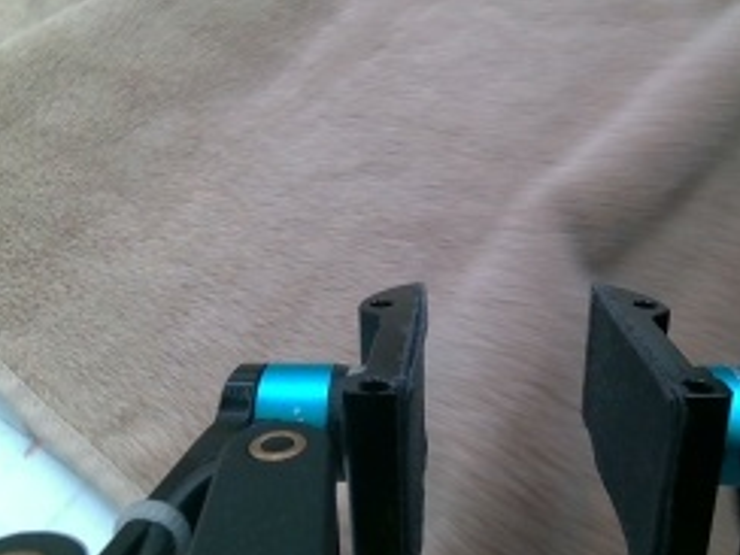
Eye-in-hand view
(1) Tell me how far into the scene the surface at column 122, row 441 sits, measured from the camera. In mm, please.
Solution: approximately 184mm
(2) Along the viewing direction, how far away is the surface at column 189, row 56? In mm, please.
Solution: approximately 287mm
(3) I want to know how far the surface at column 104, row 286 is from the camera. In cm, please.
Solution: approximately 21.9cm
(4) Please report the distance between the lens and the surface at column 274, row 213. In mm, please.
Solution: approximately 230mm
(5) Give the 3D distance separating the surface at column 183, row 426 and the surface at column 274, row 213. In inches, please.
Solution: approximately 3.1in
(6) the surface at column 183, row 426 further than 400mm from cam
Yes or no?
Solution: no
